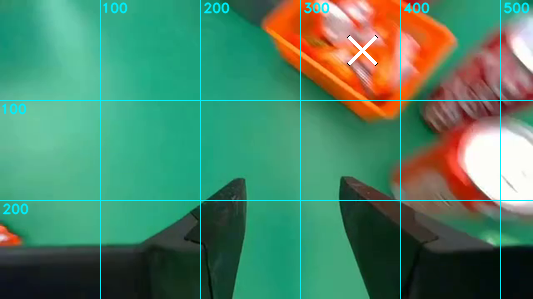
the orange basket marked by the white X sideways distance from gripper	95 millimeters right.
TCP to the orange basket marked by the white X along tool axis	217 millimeters.
